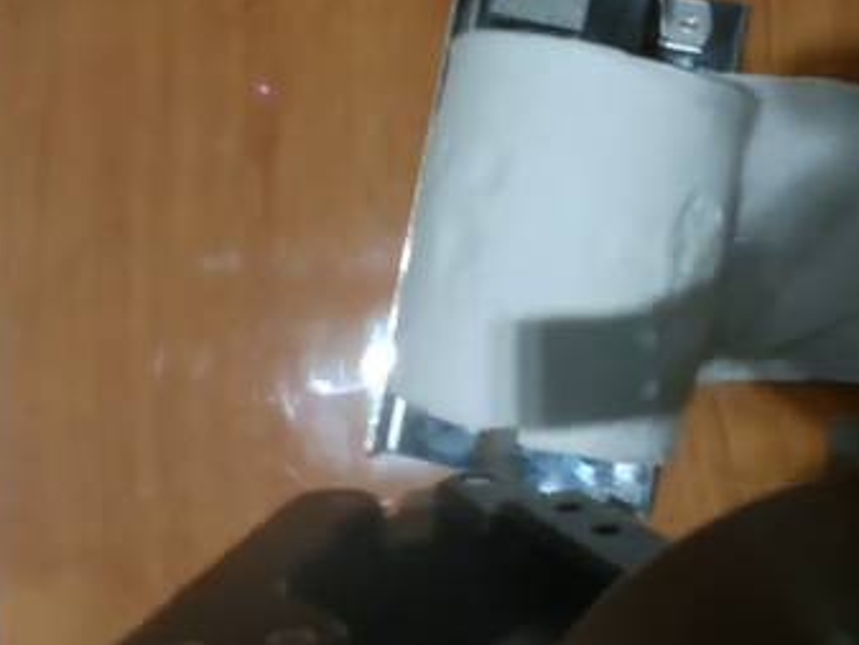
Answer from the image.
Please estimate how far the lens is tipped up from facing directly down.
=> 8°
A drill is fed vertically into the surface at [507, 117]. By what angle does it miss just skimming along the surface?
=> 61°
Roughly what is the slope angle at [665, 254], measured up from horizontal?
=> 36°
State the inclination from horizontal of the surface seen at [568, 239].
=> 1°
